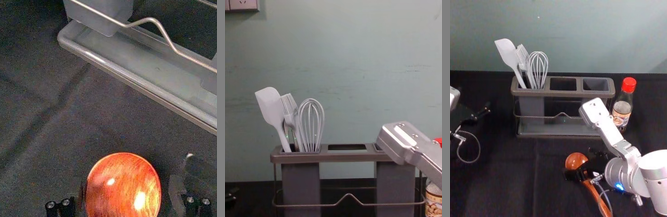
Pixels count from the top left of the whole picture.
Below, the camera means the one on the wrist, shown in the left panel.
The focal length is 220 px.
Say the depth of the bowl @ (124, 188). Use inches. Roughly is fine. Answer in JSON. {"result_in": 7}
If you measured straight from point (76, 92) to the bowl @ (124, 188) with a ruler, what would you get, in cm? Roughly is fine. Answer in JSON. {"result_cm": 12}
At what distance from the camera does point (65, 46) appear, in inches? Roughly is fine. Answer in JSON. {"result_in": 10}
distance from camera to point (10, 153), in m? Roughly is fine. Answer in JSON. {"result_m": 0.22}
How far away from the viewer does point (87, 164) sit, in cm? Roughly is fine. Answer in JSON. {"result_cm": 21}
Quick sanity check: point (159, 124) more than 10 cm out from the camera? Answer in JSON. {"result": true}
